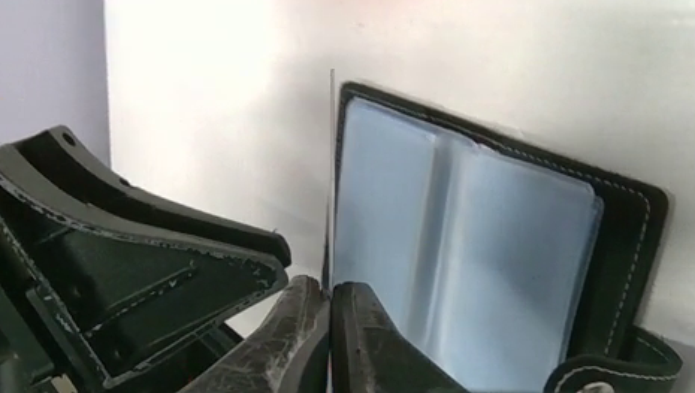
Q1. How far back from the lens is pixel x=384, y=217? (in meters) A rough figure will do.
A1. Roughly 0.26 m.

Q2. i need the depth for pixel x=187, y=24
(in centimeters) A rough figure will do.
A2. Roughly 47 cm.

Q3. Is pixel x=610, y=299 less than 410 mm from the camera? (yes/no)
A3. Yes.

